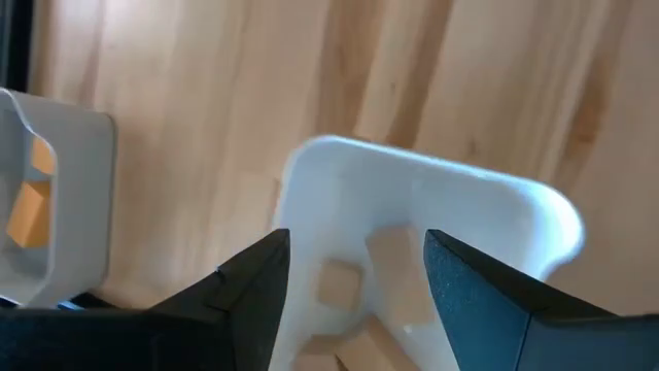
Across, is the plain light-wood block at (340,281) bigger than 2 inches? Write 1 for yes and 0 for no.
0
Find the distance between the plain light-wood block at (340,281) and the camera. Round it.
about 10 inches
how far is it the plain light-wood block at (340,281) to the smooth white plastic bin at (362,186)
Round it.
about 3 inches
